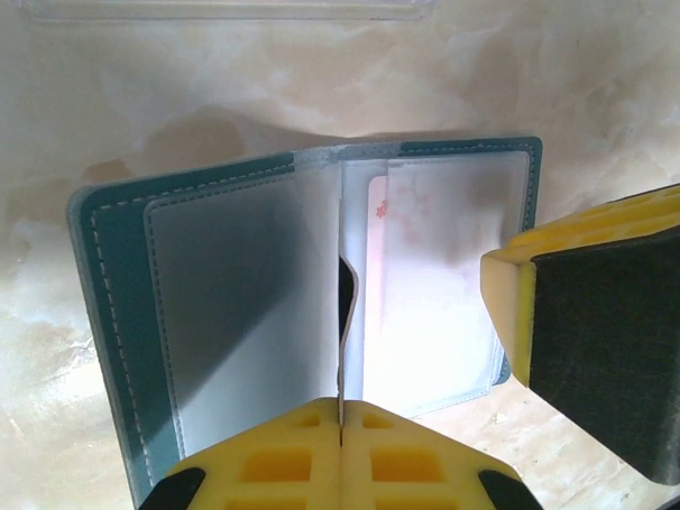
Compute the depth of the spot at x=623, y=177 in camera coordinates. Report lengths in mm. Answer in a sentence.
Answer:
The depth at the spot at x=623, y=177 is 187 mm.
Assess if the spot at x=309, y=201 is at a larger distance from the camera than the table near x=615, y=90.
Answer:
no
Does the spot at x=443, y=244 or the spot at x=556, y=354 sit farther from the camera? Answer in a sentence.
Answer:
Seen from the camera, of the spot at x=443, y=244 and the spot at x=556, y=354 the further one is the spot at x=443, y=244.
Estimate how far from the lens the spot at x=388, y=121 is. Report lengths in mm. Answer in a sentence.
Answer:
The depth of the spot at x=388, y=121 is 138 mm.
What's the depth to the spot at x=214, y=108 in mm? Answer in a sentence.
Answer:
The spot at x=214, y=108 is at a depth of 118 mm.
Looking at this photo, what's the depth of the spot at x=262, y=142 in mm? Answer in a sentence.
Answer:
As far as I can tell, the spot at x=262, y=142 is 125 mm from the camera.
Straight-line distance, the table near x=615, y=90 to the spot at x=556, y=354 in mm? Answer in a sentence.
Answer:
The distance separating the table near x=615, y=90 and the spot at x=556, y=354 is roughly 121 mm.
